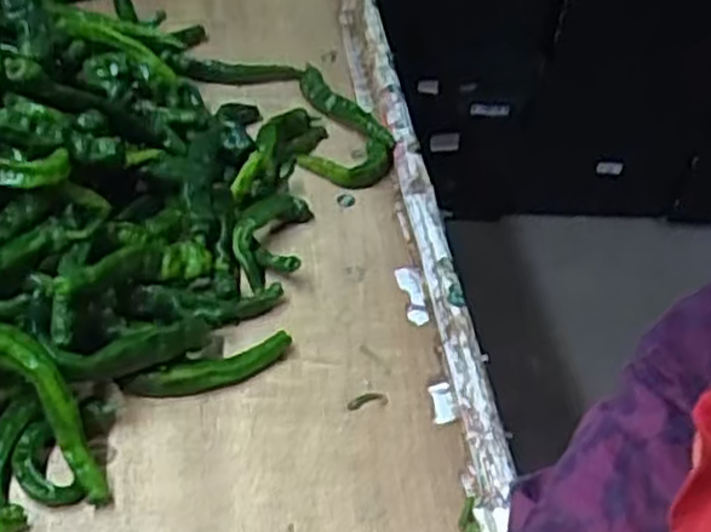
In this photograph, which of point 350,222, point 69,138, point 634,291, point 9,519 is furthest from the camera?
point 634,291

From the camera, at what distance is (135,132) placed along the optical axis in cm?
75.9

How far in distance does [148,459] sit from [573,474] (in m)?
0.302

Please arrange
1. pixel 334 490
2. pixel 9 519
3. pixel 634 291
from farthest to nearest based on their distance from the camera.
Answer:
pixel 634 291, pixel 334 490, pixel 9 519

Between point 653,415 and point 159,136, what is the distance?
0.527 m

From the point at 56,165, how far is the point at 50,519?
23.8cm

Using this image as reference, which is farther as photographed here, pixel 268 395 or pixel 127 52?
pixel 127 52

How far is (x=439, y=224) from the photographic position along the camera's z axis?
0.753 m

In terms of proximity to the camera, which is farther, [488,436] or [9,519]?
[488,436]

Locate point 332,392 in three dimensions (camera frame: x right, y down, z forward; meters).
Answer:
(-0.017, 0.092, 0.643)

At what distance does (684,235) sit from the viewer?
2.050m

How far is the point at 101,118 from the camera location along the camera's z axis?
70.1cm

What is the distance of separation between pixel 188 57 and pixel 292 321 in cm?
37.8

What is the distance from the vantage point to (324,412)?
0.627 metres

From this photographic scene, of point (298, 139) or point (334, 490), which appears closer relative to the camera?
point (334, 490)

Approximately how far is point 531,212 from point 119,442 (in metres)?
1.629

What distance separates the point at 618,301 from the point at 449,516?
142.0cm

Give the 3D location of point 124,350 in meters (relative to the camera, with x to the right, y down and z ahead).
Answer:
(-0.153, 0.056, 0.584)

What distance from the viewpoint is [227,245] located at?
0.710m

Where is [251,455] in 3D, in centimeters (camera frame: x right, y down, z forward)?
(-7.1, 12.8, 59.8)

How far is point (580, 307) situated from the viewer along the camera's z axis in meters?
1.884

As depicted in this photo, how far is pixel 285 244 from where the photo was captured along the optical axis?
0.740 meters

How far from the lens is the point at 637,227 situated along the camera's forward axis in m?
2.103
